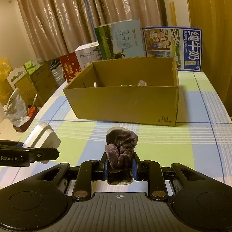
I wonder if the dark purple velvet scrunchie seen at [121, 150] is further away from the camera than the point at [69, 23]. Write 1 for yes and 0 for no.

0

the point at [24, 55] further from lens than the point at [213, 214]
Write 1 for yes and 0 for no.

1

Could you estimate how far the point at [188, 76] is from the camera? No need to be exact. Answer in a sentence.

The distance from the camera to the point at [188, 76] is 0.54 m.

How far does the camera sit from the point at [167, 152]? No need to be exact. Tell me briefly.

The point at [167, 152] is at a depth of 0.30 m.

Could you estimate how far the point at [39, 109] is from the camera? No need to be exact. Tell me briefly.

The point at [39, 109] is at a depth of 1.18 m.

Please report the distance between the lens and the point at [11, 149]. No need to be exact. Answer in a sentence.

The point at [11, 149] has a depth from the camera of 0.11 m.

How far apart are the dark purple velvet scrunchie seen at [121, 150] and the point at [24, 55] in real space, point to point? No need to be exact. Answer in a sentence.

From the dark purple velvet scrunchie seen at [121, 150] to the point at [24, 55] it is 2.20 m.

